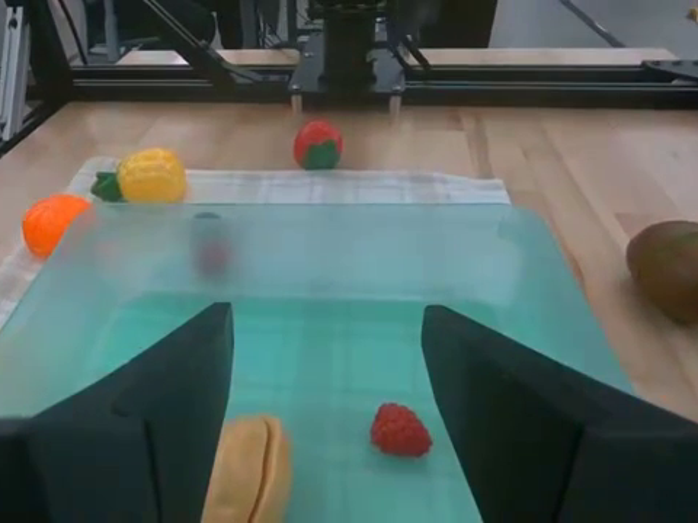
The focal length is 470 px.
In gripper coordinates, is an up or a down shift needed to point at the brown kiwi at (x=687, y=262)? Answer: In the gripper's frame, the vertical direction toward the brown kiwi at (x=687, y=262) is down.
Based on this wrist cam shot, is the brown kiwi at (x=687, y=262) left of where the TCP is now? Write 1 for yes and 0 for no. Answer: 0
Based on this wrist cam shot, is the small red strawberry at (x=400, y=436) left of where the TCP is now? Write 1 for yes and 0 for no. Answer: 0
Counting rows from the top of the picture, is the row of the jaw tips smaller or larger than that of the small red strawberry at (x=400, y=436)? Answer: The row number is smaller for the jaw tips.
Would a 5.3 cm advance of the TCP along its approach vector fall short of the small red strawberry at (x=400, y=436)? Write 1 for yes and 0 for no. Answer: 1
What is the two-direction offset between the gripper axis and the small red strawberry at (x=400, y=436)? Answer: Move the gripper 44 mm to the right and 92 mm down.
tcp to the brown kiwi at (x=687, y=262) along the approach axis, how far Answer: The brown kiwi at (x=687, y=262) is 147 mm ahead.
